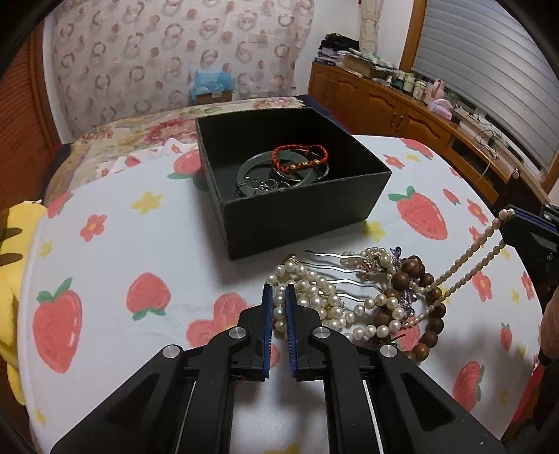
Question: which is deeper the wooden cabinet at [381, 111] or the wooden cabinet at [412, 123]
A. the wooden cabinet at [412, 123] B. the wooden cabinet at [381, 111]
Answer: B. the wooden cabinet at [381, 111]

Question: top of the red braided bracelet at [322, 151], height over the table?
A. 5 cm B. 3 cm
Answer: B. 3 cm

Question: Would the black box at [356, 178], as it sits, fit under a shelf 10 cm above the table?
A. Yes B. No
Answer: A. Yes

